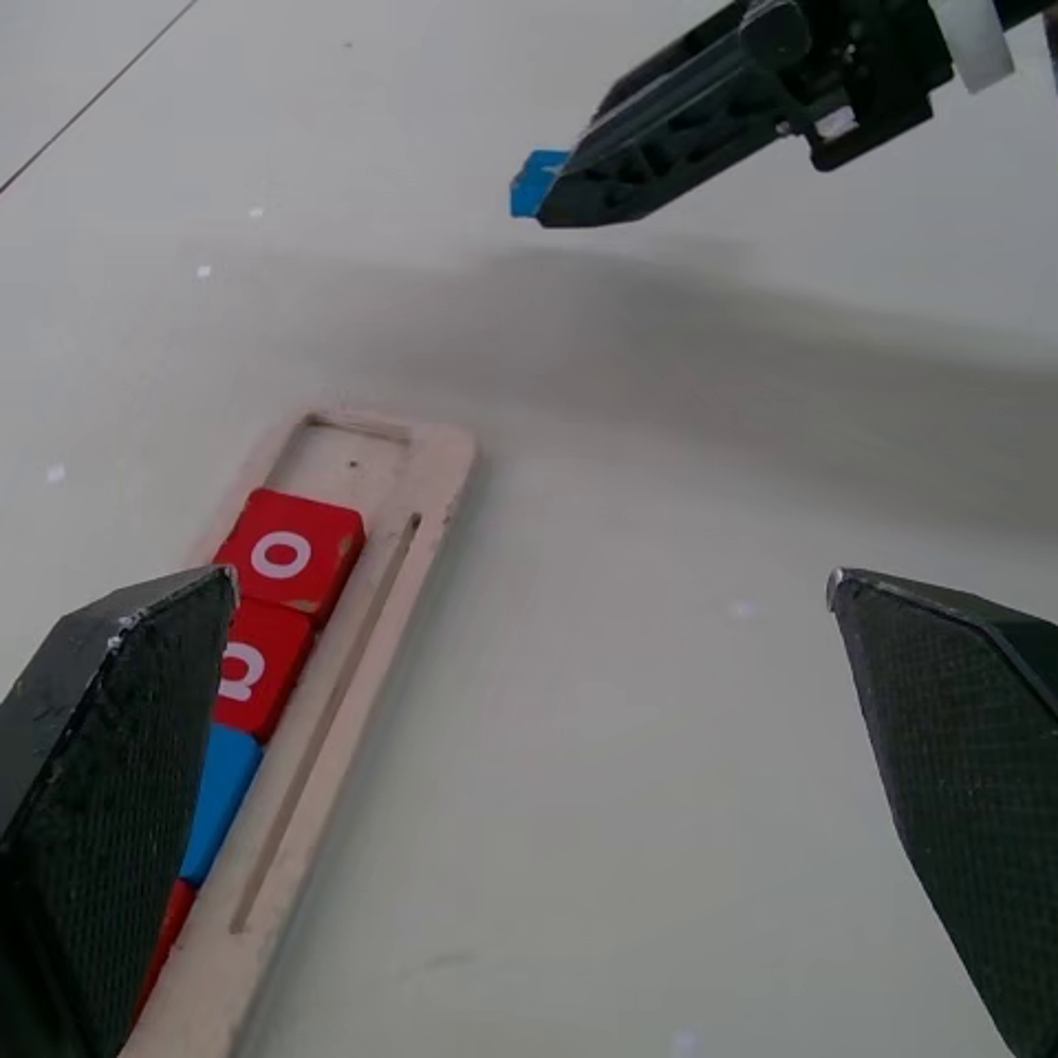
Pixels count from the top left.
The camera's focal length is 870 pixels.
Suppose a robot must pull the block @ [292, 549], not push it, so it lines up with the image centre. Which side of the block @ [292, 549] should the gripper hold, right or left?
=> right
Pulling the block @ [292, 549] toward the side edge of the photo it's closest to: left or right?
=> left
